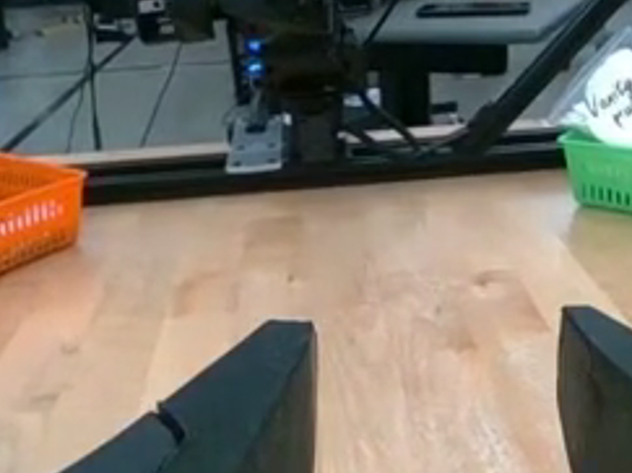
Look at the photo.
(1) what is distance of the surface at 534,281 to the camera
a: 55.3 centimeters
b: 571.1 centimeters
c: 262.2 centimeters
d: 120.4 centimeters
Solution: a: 55.3 centimeters
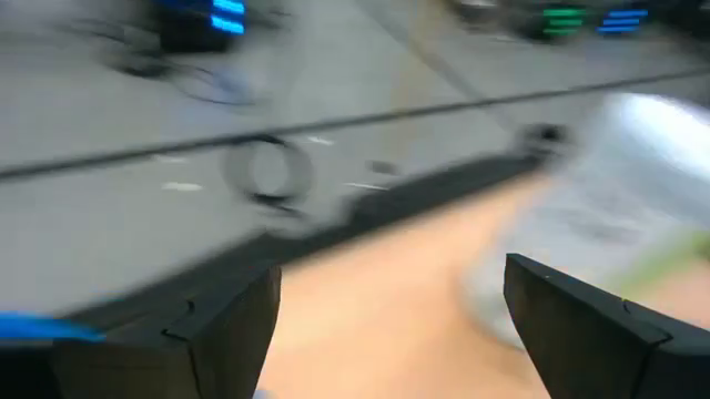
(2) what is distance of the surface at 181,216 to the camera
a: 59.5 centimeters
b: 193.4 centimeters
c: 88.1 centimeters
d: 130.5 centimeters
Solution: d: 130.5 centimeters
